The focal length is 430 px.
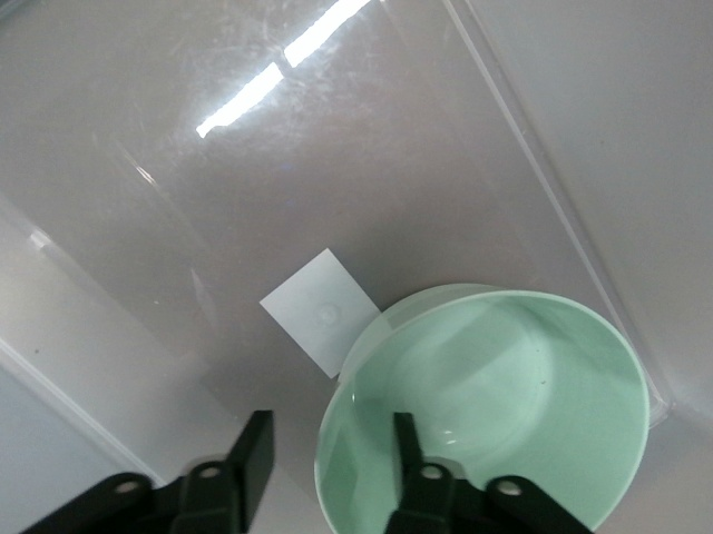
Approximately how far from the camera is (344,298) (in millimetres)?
176

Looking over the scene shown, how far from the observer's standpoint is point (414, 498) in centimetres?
10.2

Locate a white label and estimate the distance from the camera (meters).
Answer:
[324,310], 0.176 meters

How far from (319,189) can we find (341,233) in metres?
0.019

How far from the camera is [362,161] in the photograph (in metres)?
0.162

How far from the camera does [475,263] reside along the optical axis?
17.9 cm

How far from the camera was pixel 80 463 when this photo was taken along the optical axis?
0.174 m

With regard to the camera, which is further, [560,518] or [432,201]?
[432,201]

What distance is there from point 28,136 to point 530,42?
181mm

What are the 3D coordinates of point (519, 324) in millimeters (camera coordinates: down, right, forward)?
(23, 69, 185)

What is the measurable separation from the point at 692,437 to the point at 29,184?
30.2cm

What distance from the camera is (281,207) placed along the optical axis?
0.163m

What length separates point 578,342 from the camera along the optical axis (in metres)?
0.165

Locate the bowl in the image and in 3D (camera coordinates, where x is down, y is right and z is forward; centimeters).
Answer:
(501, 389), at (5.4, 6.5, 19.7)

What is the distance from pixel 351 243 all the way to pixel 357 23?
78 millimetres

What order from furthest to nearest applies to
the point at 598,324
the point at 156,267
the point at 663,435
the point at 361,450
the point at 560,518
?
the point at 663,435
the point at 361,450
the point at 156,267
the point at 598,324
the point at 560,518

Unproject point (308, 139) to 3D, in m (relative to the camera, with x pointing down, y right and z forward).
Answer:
(-0.048, -0.019, 0.158)

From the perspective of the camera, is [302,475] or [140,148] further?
[302,475]

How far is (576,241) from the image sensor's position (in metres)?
0.183
